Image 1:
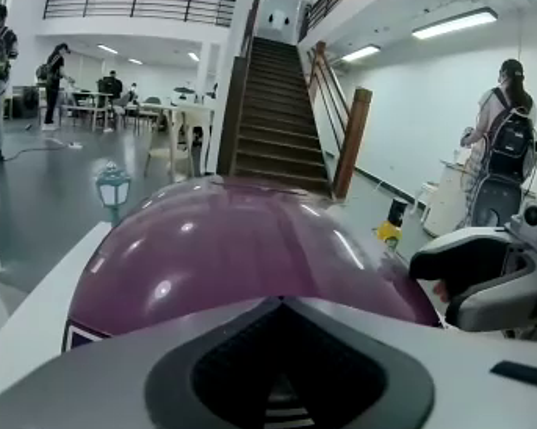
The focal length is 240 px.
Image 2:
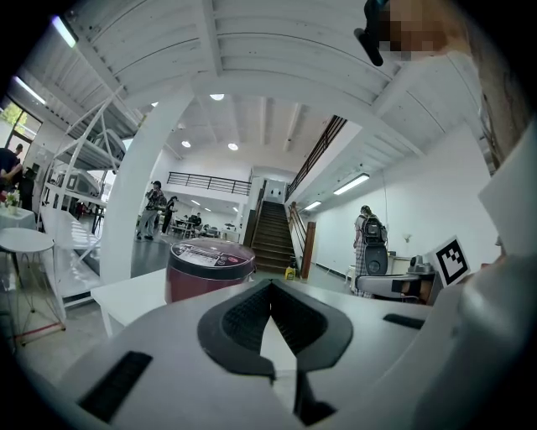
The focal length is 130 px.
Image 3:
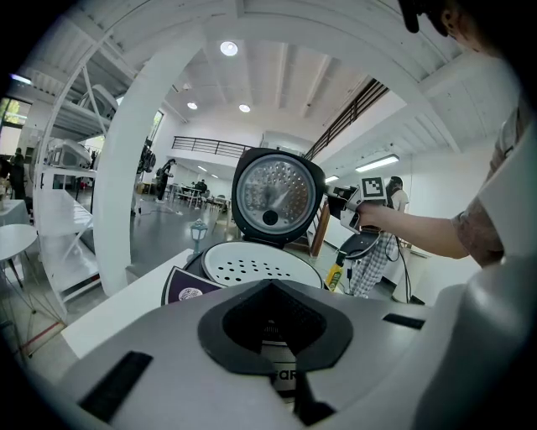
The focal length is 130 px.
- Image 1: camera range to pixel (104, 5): 4.00 metres
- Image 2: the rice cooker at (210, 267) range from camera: 0.25 metres
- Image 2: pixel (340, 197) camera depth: 3.81 metres
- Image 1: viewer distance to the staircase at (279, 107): 3.58 metres
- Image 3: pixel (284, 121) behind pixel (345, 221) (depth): 5.61 metres
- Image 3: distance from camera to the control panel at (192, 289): 0.11 metres
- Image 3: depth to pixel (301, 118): 5.83 metres
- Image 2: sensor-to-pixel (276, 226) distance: 4.69 metres
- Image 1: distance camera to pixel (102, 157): 2.64 metres
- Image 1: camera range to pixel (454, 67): 2.19 metres
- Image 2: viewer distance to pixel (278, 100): 4.30 metres
